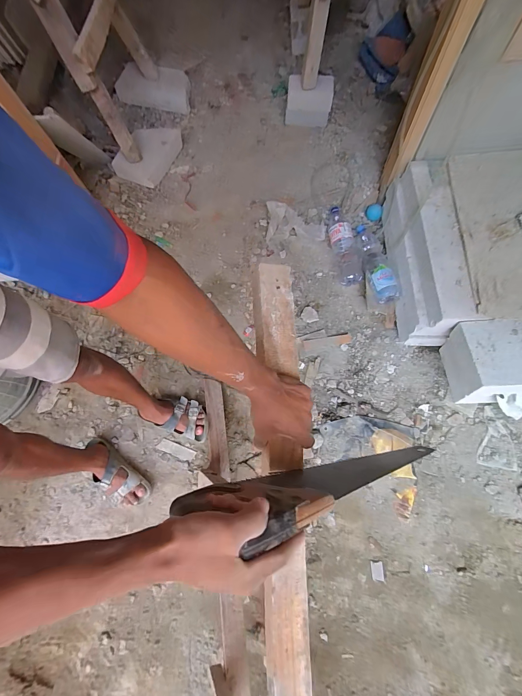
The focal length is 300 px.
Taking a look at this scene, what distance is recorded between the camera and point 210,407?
1.005 m

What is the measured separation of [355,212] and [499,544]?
122.8 cm

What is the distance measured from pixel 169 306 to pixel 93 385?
0.588 m

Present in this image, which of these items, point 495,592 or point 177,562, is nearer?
point 177,562

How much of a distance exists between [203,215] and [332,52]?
1.129 meters

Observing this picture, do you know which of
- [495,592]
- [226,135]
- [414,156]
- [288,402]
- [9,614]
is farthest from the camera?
[226,135]

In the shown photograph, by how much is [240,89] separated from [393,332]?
149.6 centimetres

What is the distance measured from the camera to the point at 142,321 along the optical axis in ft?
0.928

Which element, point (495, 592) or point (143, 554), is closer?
point (143, 554)

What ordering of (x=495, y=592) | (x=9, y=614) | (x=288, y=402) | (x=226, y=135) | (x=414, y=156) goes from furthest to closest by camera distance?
(x=226, y=135) > (x=414, y=156) > (x=495, y=592) > (x=288, y=402) > (x=9, y=614)

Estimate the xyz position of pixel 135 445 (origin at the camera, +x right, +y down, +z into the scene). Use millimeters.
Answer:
(-418, 326, 1008)

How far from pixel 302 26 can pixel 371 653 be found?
2.556m

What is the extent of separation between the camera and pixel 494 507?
891 millimetres

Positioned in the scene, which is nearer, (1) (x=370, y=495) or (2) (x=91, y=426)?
(1) (x=370, y=495)

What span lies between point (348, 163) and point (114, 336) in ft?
4.092

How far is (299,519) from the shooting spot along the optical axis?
1.018ft

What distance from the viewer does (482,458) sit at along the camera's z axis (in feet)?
3.093

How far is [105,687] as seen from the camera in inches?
32.90

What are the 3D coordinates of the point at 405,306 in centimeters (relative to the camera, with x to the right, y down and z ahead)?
(49.5, -14.2, 103.5)

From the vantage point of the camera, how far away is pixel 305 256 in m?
1.232

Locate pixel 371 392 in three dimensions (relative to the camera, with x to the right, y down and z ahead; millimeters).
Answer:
(384, 156, 1047)

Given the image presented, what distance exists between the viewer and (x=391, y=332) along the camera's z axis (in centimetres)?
110.3

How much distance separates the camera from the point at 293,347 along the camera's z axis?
48.1 centimetres
